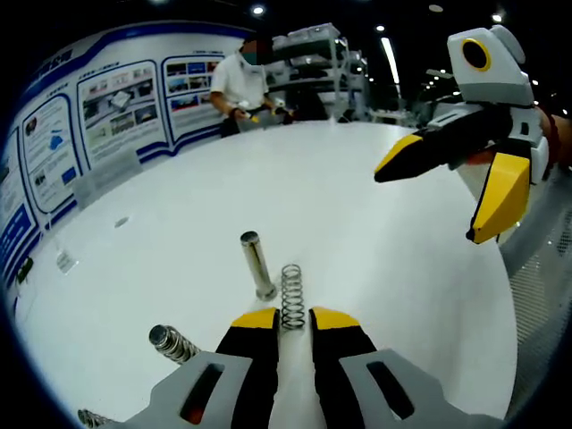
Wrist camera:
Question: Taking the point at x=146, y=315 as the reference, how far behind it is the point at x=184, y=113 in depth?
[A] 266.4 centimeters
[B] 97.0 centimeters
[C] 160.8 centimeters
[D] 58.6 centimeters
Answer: [C]

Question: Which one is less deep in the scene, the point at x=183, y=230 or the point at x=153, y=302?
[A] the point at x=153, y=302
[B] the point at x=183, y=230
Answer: [A]

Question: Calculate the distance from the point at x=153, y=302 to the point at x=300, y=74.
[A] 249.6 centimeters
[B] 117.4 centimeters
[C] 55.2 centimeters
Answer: [A]

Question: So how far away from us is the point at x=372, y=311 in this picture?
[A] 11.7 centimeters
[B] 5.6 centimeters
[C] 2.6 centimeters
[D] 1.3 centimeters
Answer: [A]

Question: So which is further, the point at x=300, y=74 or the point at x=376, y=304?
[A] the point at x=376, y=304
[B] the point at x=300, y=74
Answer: [B]

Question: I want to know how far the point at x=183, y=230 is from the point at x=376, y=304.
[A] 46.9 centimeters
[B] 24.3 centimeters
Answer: [B]

